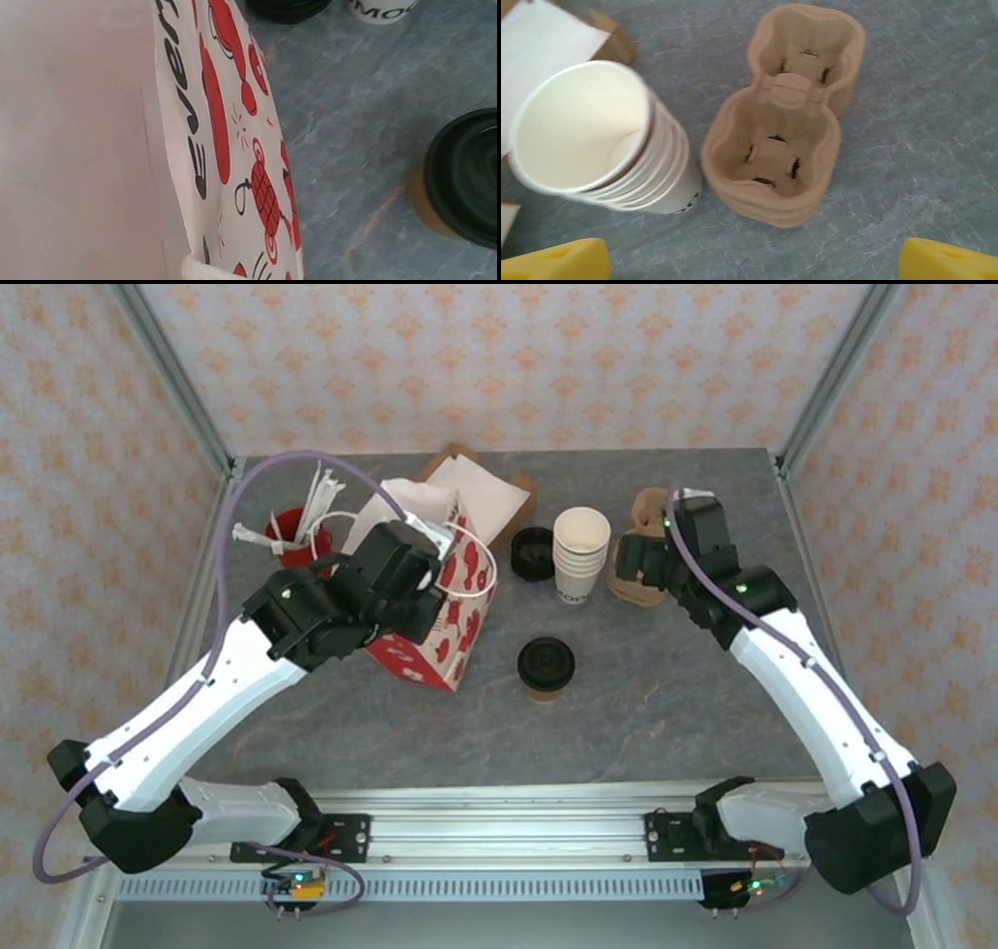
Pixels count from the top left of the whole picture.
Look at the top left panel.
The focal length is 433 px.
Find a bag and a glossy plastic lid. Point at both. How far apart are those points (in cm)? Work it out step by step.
Bag: at (223, 102), depth ≈ 15.2 cm
Glossy plastic lid: at (496, 174), depth ≈ 25.7 cm
Difference in the image plane ≈ 17.4 cm
Depth difference = 25.7 - 15.2 = 10.5 cm
Straight-line distance = √(difference in the image plane² + depth difference²) = √(17.4² + 10.5²) = 20.3 cm
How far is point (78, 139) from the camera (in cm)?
36.5
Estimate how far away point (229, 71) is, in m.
0.18
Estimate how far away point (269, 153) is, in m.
0.23
